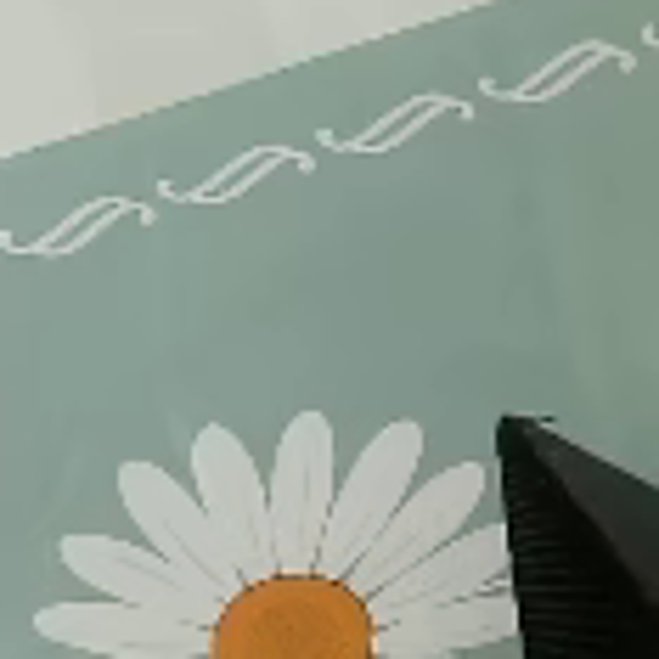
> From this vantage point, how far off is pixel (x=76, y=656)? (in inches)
12.4 in
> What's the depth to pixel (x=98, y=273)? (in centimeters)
28.3 cm
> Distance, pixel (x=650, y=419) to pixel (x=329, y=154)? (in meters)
0.098 m
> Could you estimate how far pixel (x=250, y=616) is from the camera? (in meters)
0.318 m
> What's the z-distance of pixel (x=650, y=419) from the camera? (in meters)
0.314 m
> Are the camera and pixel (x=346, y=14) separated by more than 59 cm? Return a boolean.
False
